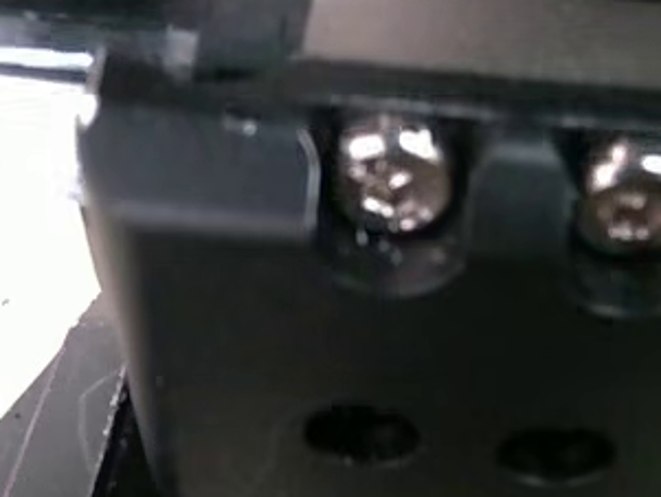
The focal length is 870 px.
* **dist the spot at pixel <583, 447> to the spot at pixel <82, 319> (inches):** 1.8
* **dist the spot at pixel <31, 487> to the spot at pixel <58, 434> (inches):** 0.2
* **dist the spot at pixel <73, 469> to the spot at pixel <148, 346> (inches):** 0.7
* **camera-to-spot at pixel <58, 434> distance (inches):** 2.6
